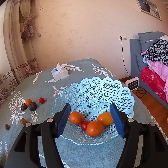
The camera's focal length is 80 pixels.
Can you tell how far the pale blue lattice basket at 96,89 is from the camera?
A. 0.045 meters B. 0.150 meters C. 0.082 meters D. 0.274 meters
D
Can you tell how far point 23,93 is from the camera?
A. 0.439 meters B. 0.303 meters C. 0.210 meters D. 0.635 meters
A
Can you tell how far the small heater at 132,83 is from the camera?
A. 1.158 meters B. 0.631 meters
A
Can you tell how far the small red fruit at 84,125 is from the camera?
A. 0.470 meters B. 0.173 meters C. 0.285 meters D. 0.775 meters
B
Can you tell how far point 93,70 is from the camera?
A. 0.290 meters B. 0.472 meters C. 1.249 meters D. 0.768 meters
B
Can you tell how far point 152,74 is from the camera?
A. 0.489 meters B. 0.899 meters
B
